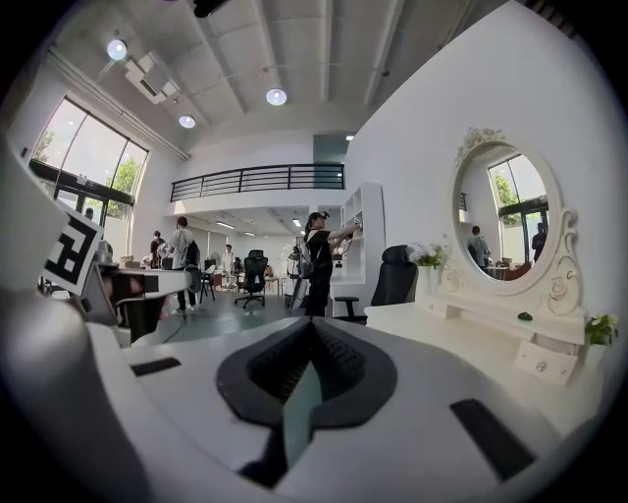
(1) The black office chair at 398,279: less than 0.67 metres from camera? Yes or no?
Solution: No.
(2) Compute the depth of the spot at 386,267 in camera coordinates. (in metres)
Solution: 1.3 metres.
